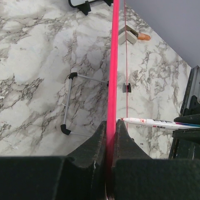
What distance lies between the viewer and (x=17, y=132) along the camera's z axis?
0.340 meters

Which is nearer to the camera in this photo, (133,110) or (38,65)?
(38,65)

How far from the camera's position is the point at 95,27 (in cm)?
58.1

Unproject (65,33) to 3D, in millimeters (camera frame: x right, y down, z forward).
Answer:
(-93, -179, 505)

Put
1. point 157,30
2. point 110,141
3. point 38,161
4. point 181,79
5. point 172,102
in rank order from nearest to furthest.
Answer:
point 38,161 → point 110,141 → point 172,102 → point 181,79 → point 157,30

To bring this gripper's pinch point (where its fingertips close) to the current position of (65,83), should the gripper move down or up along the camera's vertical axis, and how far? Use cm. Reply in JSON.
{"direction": "up", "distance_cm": 5.8}

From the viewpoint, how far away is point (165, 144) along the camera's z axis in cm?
49.6

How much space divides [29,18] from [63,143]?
12.72 inches

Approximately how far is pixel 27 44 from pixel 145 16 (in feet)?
1.847

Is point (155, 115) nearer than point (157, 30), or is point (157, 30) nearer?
point (155, 115)

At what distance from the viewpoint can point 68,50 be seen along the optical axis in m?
0.485

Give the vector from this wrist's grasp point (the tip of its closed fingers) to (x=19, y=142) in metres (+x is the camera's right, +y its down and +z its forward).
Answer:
(-0.151, 0.055, 0.186)

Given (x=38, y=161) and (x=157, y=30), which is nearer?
(x=38, y=161)

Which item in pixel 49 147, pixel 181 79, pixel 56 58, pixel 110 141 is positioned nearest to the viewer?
pixel 110 141

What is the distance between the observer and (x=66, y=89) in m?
0.428

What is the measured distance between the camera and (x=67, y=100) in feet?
1.345

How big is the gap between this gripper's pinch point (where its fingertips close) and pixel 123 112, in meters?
0.328

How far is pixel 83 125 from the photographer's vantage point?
406 millimetres

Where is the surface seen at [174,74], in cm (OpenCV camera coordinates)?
(29.8, -10.2, 68.9)

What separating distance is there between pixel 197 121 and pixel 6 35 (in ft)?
1.377

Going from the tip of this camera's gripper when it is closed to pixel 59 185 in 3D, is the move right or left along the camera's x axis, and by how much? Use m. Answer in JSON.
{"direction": "left", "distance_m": 0.018}

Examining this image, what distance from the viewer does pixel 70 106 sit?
0.412 metres

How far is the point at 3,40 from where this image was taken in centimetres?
41.1

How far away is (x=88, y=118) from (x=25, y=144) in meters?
0.139

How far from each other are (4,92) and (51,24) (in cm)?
23.4

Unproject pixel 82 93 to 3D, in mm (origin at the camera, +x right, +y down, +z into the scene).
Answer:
(-40, -14, 442)

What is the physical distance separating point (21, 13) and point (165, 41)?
1.980 feet
